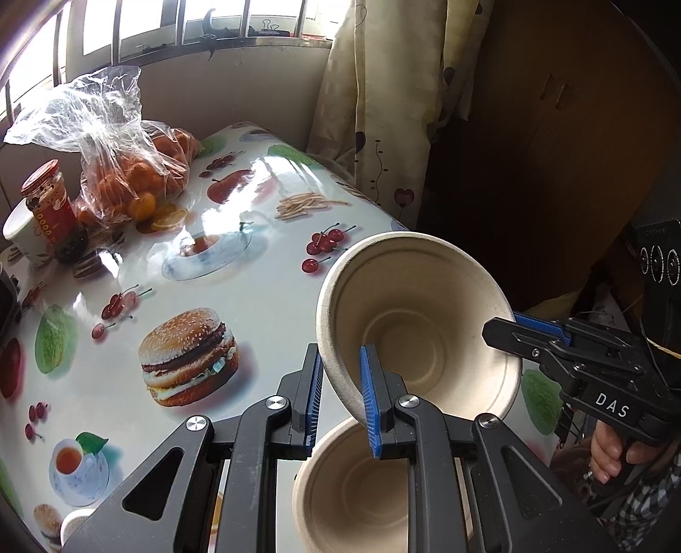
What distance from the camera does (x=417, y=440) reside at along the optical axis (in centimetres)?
6.3

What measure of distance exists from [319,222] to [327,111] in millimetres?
432

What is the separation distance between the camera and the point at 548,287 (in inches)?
27.29

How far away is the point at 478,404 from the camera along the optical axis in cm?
13.2

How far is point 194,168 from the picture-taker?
1.180 feet

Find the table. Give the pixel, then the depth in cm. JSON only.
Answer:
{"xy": [264, 311], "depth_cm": 23.4}

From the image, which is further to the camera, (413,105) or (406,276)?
(413,105)

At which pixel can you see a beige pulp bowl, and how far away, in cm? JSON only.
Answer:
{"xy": [419, 328], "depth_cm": 18.2}

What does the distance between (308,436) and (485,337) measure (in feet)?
0.404

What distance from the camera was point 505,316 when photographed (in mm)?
147

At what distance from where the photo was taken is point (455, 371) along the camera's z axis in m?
0.164

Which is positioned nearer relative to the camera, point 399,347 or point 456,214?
point 399,347

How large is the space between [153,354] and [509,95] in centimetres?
101.8

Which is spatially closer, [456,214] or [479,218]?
[479,218]

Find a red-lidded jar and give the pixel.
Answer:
(47, 204)

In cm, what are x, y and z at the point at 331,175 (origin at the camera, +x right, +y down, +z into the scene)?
(-1.1, -16.7, 37.2)

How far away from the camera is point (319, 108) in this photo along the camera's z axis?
1.817 feet

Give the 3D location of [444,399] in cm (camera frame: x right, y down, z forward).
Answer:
(7.1, 7.6, 15.3)

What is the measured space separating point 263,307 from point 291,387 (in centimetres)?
15.8

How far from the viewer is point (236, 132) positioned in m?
0.422
